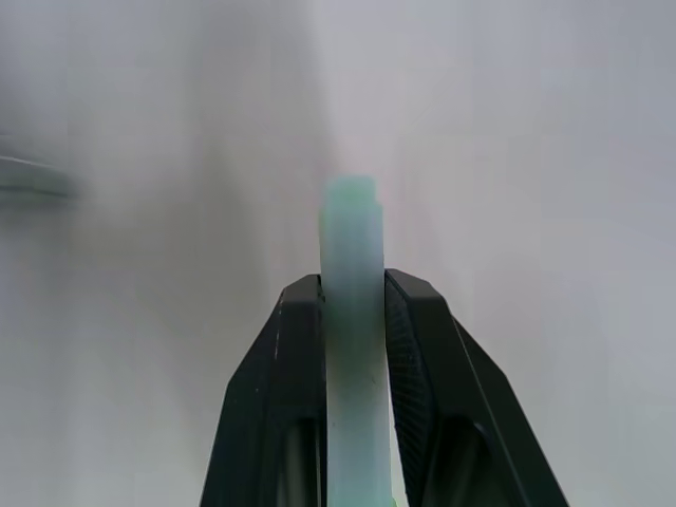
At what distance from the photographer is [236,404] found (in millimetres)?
62

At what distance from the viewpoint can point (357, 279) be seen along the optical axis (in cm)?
9.0

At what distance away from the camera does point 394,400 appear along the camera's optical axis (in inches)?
3.12

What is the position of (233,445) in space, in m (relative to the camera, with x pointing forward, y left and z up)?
(0.058, 0.014, -0.027)

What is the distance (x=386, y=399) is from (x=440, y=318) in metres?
0.032

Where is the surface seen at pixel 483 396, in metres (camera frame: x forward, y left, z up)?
(0.061, -0.022, -0.021)

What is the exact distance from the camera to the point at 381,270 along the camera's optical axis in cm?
9.0

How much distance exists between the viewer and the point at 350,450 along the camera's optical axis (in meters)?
0.093

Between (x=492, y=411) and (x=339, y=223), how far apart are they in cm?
4.7

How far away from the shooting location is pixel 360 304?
0.090m

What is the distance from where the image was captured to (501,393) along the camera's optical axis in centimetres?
6.1

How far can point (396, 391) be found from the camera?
7.8cm

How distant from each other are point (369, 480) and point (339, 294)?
0.044 m

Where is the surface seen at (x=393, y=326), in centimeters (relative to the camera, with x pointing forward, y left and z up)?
(8.2, -1.2, -1.5)

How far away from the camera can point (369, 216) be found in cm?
9.0
